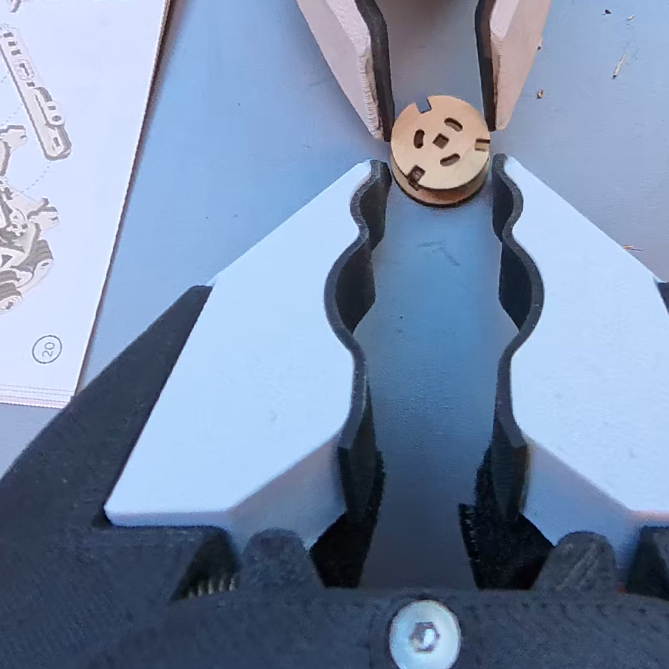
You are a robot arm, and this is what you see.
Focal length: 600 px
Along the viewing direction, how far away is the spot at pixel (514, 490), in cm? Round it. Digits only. 8
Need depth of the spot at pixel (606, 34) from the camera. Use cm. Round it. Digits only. 15
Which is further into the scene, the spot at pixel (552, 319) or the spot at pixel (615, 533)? spot at pixel (552, 319)
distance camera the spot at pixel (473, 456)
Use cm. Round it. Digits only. 14
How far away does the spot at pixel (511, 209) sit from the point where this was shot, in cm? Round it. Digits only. 11
